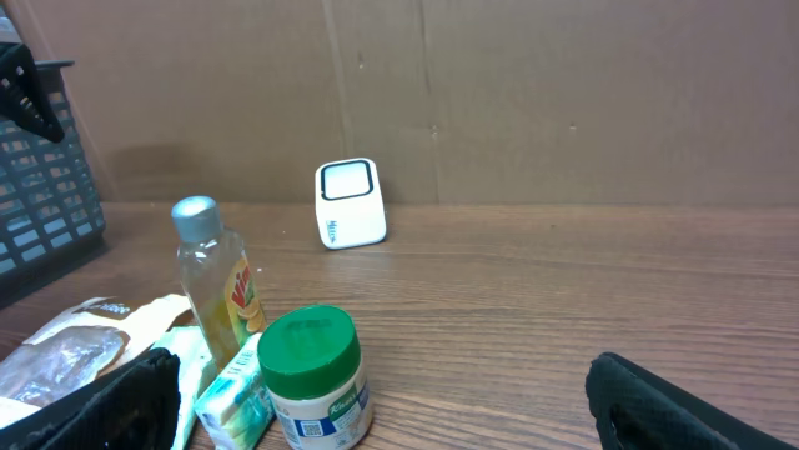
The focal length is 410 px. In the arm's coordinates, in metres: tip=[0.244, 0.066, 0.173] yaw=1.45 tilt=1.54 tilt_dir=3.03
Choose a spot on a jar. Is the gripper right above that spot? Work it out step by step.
Jar: at (308, 345)
Spot straight below the gripper: below the image
Offset right in the image ~ -0.071 m
Offset up in the image ~ 0.131 m
Image right, in the arm's axes = (cos(yaw), sin(yaw)) = (cos(1.45), sin(1.45)) = (0.121, 0.993)
Image up, in the arm's axes = (-sin(yaw), cos(yaw)) = (-0.993, 0.121)
Move = offset right * image right + offset up * image up = -0.071 * (0.121, 0.993) + 0.131 * (-0.993, 0.121) = (-0.139, -0.055) m
New position = tip + move = (0.244, 0.066) + (-0.139, -0.055) = (0.105, 0.011) m
Distance to move = sqrt((-0.139)**2 + (-0.055)**2) = 0.149 m
Lined up (within 0.02 m)? 0.149 >= 0.02, so no
